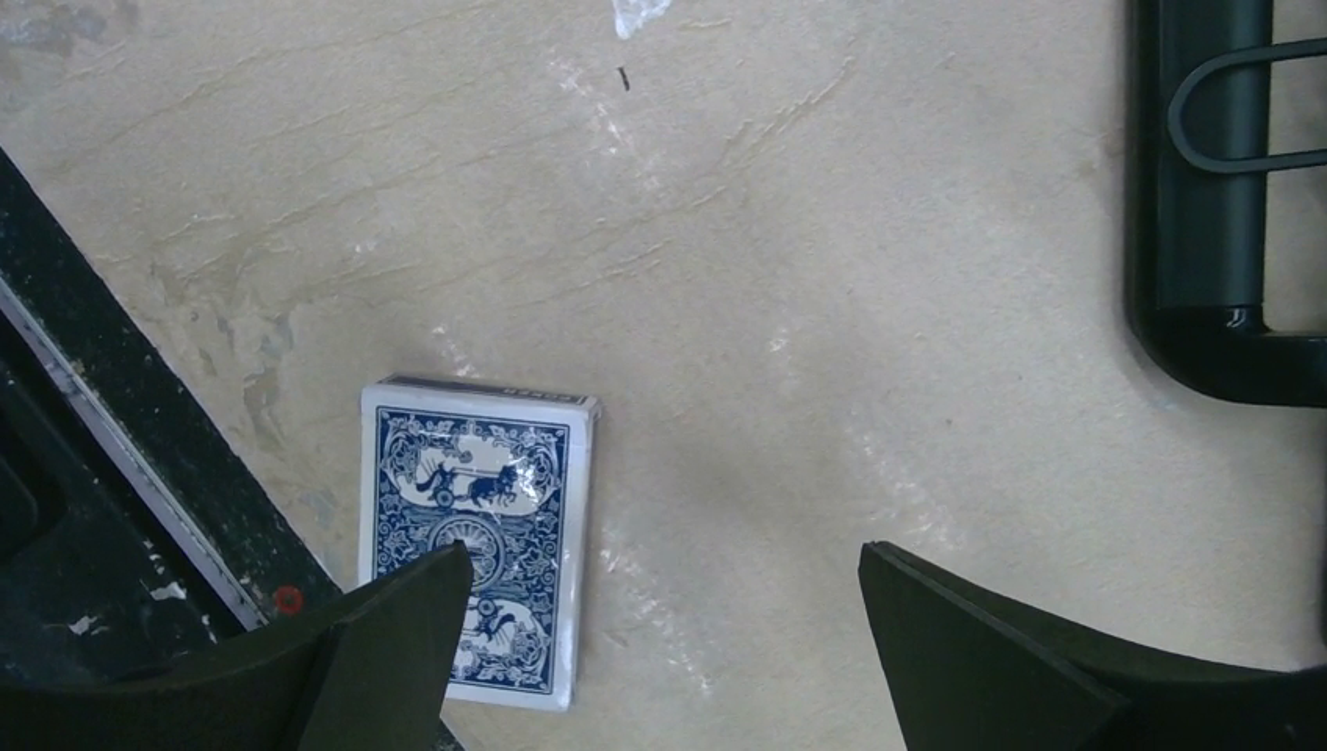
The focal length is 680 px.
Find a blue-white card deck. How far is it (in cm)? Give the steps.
Pixel: (476, 449)
Endpoints: (361, 533), (583, 552)
Size in pixels = √((583 - 361)² + (552 - 533)²) = 223 px
Actual size ≈ 6.4 cm
Depth = focal length × actual size / size in pixels = 680 × 6.4 / 223 = 19.5 cm
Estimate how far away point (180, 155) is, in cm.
20.2
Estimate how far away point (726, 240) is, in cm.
19.6
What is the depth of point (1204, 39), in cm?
16.3
